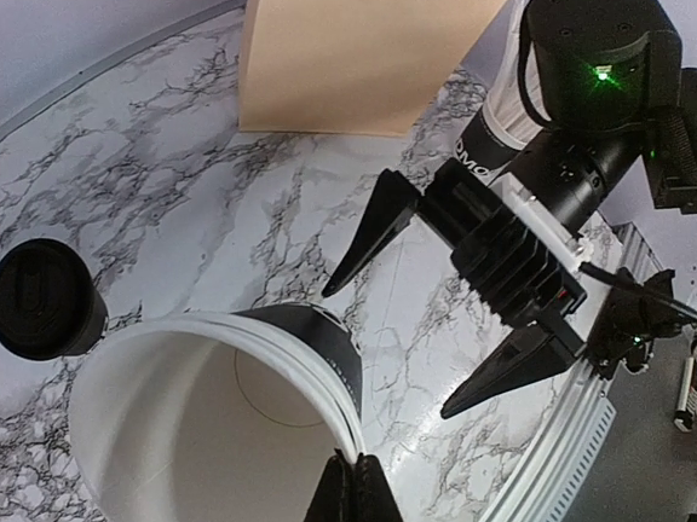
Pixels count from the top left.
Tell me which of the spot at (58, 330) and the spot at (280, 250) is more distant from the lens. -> spot at (280, 250)
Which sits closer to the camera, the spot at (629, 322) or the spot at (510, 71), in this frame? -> spot at (510, 71)
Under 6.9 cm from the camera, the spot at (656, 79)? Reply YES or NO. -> NO.
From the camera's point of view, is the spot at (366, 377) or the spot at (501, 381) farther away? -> spot at (366, 377)
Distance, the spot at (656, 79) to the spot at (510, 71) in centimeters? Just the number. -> 29.1
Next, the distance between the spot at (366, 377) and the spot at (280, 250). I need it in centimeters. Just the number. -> 15.7
